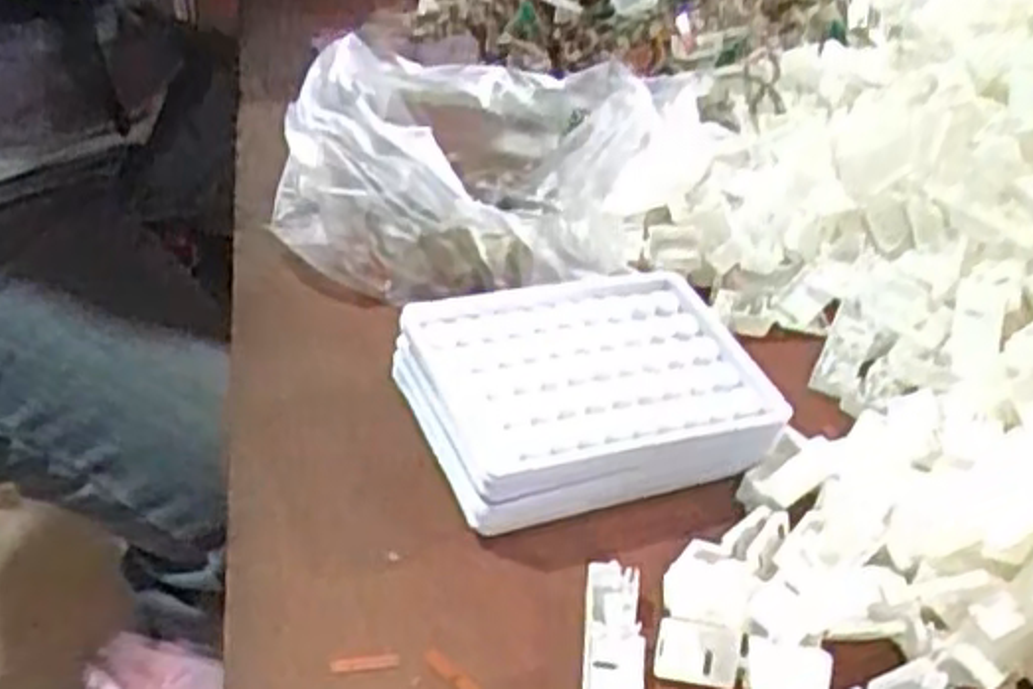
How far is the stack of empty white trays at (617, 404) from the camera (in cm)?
46.0
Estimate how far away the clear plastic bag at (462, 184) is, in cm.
55.7
